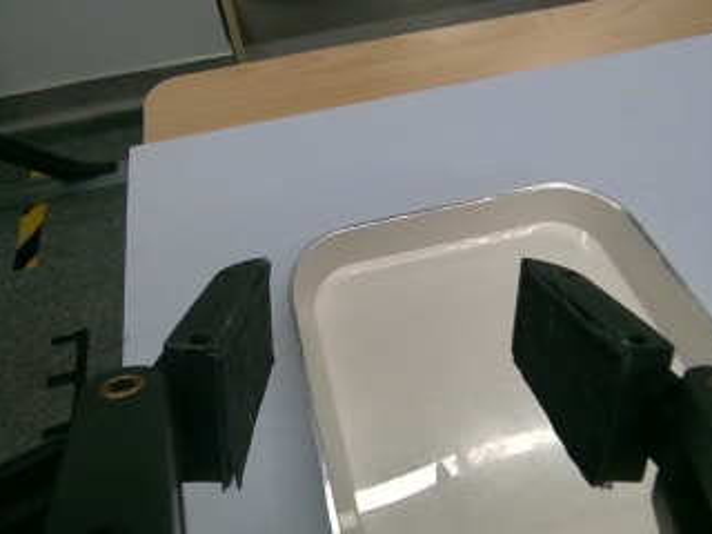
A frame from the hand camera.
How far would I have to move to get from the table located at (208, 210) to pixel (41, 38) in a straight line? A rough figure will do.
It comes to 119 centimetres.
Is it more than 30 centimetres from the camera to the white dish located at (495, 368)?
no
What depth does the camera see pixel (252, 283) at? A rough figure will do.
Its depth is about 9 centimetres.
In this picture, how far from the camera is the table located at (208, 210)? A rough figure will do.
Depth: 24 centimetres.
Next: pixel (412, 506) or pixel (641, 361), which is closer to the camera?
It's pixel (641, 361).
